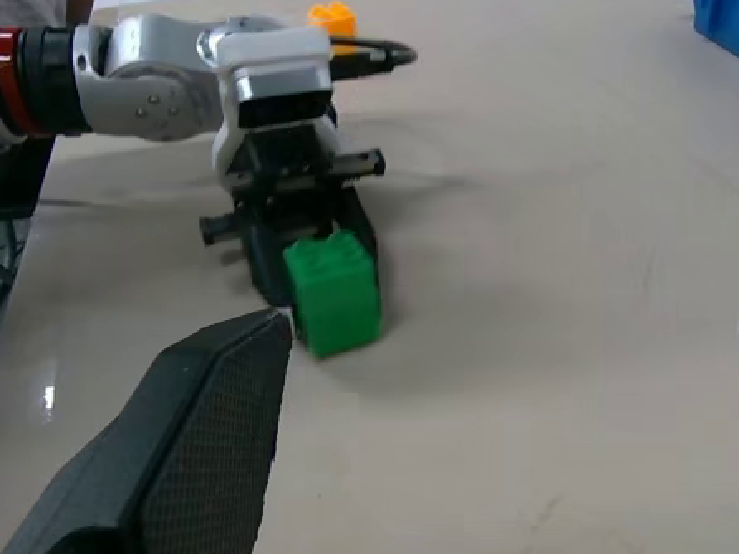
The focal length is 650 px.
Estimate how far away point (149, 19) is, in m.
0.34
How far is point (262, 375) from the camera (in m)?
0.09
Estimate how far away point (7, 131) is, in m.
0.34
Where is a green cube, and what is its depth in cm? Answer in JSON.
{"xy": [333, 269], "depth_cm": 27.9}
